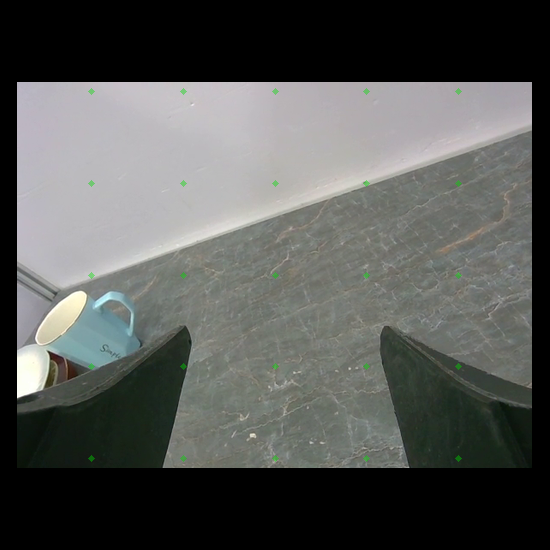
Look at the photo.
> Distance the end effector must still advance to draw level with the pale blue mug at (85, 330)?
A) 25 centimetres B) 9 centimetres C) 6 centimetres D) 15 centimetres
D
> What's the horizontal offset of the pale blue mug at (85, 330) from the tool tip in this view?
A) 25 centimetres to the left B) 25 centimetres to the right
A
